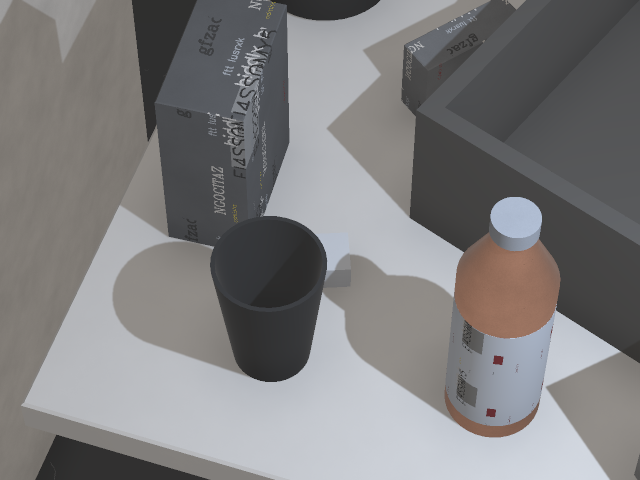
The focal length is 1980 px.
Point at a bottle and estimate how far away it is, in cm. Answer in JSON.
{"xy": [501, 323], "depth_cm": 118.7}
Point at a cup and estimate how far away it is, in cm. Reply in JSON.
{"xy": [269, 279], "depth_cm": 131.7}
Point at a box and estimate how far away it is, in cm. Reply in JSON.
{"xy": [223, 117], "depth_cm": 126.4}
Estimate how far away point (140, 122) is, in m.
2.036
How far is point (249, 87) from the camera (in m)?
1.277
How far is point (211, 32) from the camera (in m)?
1.305
